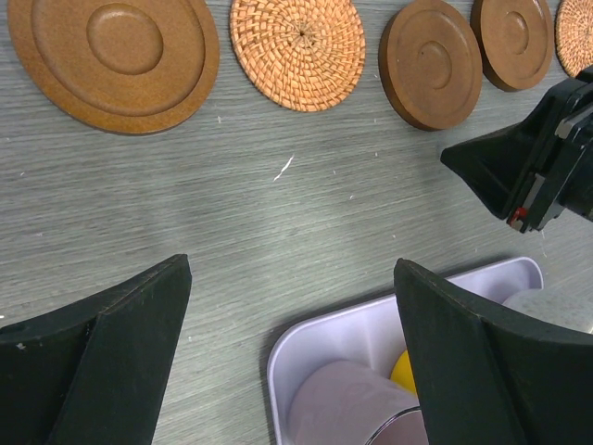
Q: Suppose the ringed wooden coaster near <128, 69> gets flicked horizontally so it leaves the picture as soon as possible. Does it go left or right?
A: left
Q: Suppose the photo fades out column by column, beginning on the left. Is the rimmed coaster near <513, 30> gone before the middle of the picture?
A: no
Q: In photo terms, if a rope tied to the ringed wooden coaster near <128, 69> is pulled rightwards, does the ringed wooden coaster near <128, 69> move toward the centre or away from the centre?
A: toward the centre
